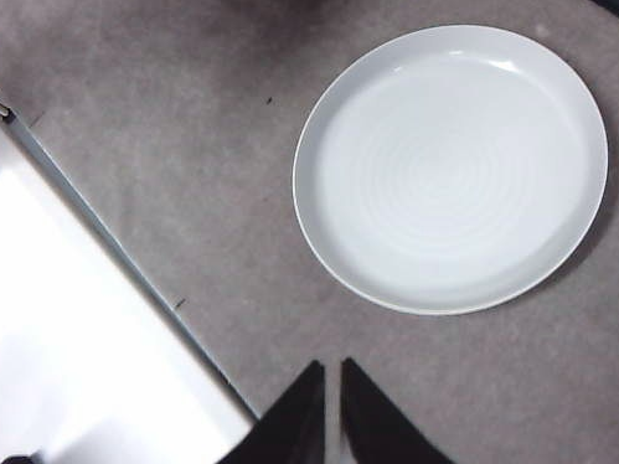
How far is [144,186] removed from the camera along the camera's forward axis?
426 millimetres

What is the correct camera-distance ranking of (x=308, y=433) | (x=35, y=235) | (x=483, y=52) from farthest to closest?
(x=35, y=235) → (x=483, y=52) → (x=308, y=433)

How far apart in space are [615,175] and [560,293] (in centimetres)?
7.5

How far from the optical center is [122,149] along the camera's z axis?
44.5 cm

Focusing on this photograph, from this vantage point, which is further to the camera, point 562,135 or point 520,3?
point 520,3

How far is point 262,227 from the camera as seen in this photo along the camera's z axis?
1.253ft

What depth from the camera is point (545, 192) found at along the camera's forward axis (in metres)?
0.32

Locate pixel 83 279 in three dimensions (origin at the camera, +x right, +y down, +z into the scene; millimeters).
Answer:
(-165, 35, 418)

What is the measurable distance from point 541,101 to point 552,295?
119mm

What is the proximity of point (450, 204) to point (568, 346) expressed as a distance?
104 mm

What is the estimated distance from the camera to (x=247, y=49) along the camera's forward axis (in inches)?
17.00

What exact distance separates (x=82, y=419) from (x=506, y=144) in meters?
0.33

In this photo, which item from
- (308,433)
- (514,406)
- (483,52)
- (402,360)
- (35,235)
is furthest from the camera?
(35,235)

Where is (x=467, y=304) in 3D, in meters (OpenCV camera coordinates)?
(0.088, 0.041, 0.310)

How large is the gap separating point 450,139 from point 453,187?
33 millimetres

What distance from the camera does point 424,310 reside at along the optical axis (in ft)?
1.02

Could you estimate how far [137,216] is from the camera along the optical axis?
42.0 cm

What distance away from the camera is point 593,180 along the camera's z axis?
0.30 meters

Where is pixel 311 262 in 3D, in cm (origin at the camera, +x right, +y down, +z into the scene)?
(0.2, 2.0, 36.2)

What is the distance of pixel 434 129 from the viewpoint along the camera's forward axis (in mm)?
356

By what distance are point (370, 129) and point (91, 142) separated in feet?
0.76

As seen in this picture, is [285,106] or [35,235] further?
[35,235]

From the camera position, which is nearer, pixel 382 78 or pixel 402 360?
pixel 402 360
